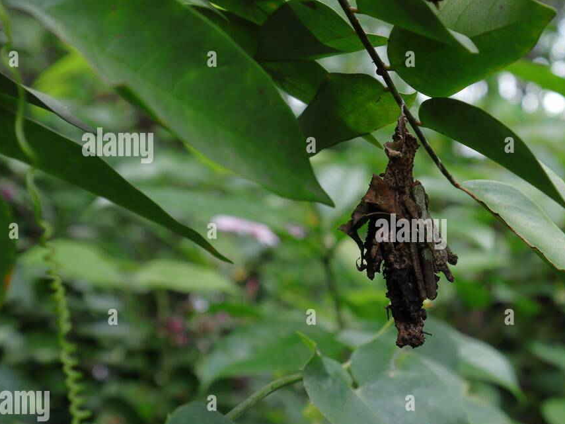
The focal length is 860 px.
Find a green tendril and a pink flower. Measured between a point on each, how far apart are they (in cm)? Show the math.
Green tendril: at (46, 240), depth ~ 19.4 cm
Pink flower: at (247, 229), depth ~ 42.7 cm
Gap in the image plane ~ 1.2 cm
Depth gap = 42.7 - 19.4 = 23.3 cm
Total distance = sqrt(gap in the image plane**2 + depth gap**2) = sqrt(1.2**2 + 23.3**2) = 23.3 cm
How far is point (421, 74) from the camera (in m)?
0.145
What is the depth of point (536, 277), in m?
0.471
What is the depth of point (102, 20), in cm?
12.1
